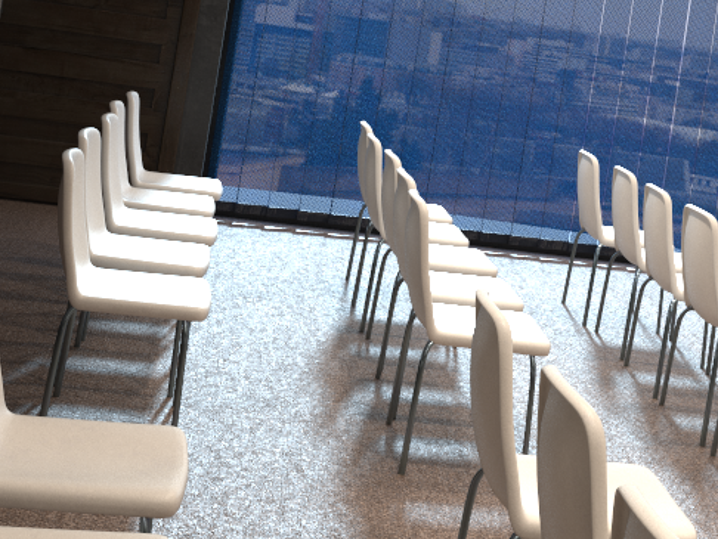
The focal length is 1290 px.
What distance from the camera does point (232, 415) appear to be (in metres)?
4.96

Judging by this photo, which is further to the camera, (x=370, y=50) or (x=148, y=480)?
(x=370, y=50)

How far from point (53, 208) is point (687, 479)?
4737mm

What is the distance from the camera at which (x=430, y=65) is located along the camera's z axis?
8.61m

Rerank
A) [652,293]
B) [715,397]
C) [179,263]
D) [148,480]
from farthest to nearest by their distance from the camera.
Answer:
[652,293], [715,397], [179,263], [148,480]

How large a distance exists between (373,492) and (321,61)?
4670 millimetres

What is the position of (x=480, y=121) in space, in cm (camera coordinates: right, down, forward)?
(81, -97, 871)

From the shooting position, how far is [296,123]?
8.62 m

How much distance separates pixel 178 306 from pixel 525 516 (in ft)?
5.82

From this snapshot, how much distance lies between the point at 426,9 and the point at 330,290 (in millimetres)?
2354

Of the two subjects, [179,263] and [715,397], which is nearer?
[179,263]

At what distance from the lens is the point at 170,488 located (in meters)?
2.93

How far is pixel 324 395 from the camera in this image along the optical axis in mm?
5322

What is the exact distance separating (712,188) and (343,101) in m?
2.66

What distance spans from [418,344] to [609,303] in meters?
1.89

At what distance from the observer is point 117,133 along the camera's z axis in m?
5.87

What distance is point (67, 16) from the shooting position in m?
8.16

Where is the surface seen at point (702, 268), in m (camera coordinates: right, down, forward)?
(1.39, 0.01, 5.28)

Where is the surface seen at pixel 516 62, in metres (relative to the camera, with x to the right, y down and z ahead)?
(1.05, -1.37, 8.64)

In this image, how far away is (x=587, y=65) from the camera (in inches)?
343

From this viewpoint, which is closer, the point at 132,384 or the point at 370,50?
the point at 132,384

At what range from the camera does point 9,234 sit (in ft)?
24.4

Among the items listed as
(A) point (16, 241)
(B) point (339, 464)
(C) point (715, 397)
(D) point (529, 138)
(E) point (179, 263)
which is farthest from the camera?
(D) point (529, 138)
